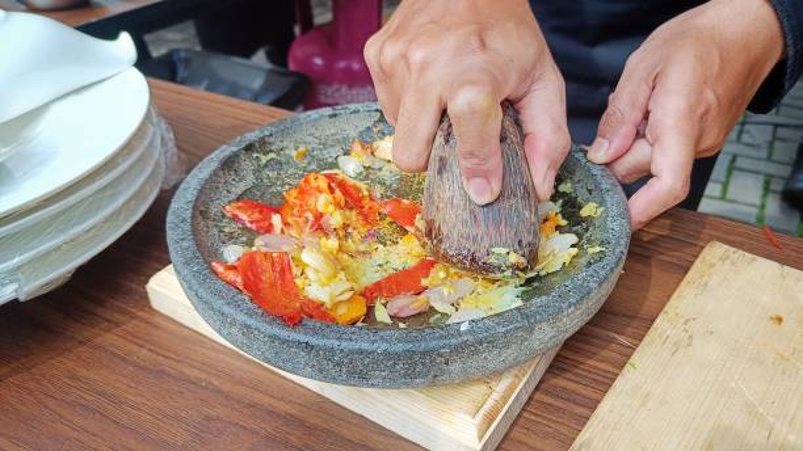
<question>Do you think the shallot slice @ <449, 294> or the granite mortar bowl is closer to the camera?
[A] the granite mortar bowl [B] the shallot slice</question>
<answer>[A] the granite mortar bowl</answer>
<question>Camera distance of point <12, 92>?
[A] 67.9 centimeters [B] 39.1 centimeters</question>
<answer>[A] 67.9 centimeters</answer>
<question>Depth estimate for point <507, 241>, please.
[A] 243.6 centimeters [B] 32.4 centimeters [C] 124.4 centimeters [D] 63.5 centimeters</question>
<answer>[D] 63.5 centimeters</answer>
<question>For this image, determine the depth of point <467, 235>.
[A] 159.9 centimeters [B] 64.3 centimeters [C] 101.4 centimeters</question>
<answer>[B] 64.3 centimeters</answer>
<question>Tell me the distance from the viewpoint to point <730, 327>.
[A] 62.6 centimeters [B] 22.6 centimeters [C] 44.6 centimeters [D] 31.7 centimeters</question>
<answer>[A] 62.6 centimeters</answer>
